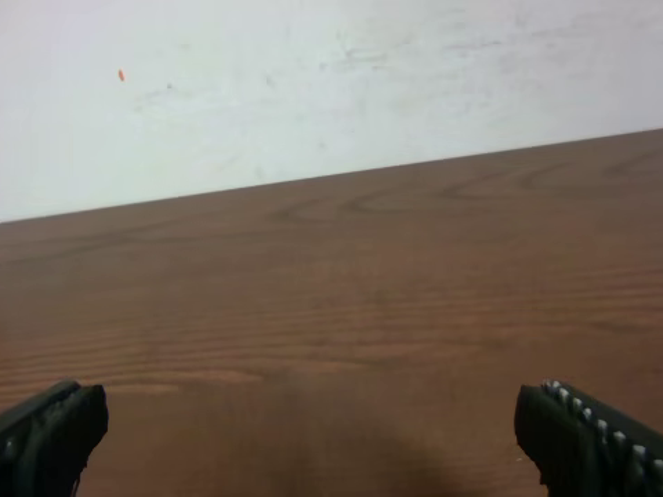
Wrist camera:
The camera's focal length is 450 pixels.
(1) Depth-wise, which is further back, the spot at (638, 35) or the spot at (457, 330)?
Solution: The spot at (638, 35)
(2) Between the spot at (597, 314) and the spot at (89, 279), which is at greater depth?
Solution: The spot at (89, 279)
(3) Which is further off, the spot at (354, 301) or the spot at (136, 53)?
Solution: The spot at (136, 53)
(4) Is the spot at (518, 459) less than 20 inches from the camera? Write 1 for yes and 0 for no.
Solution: 1
